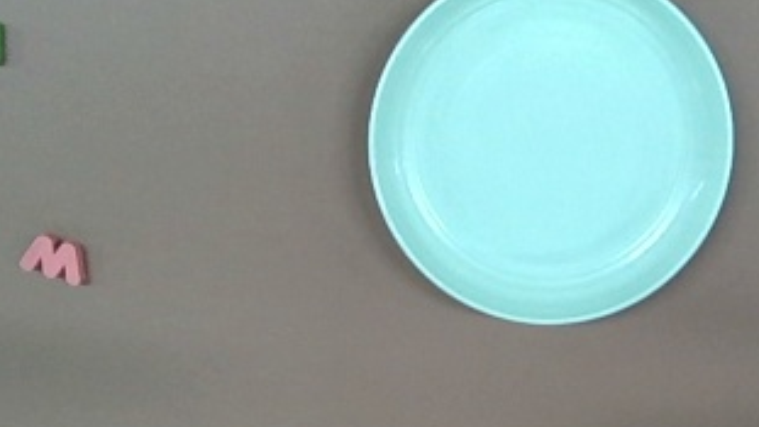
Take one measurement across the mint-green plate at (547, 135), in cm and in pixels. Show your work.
Actual size ≈ 19.7 cm
Edge pixels: (369, 141), (730, 141)
Size in the image = 730 - 369 = 361 px
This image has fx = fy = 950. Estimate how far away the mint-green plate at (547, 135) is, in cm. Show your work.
Distance from the camera = focal length × actual size / size in the image = 950 × 19.7 / 361 = 51.8 cm
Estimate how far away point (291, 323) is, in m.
0.563
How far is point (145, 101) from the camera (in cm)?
53.3
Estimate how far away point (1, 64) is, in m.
0.528
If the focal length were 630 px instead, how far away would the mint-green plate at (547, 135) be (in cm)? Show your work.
Distance from the camera = focal length × actual size / size in the image = 630 × 19.7 / 361 = 34.4 cm
